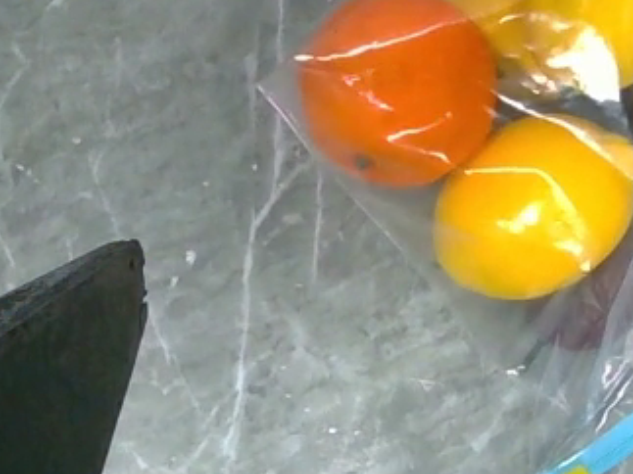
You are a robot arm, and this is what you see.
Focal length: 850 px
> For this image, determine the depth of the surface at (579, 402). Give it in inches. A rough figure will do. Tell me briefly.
Close to 16 inches.
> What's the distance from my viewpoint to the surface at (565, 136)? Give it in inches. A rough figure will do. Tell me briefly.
12 inches or so.
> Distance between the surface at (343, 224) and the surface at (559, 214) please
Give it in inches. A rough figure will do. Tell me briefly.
Somewhere around 5 inches.
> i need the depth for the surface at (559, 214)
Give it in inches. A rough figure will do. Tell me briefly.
Roughly 12 inches.
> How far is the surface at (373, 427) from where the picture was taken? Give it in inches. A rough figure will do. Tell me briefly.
About 16 inches.
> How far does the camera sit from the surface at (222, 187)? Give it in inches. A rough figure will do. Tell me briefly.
Roughly 15 inches from the viewpoint.
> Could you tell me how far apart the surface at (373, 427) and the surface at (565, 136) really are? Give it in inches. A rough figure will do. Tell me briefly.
approx 7 inches
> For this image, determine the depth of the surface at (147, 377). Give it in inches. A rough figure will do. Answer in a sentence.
Its depth is about 16 inches.
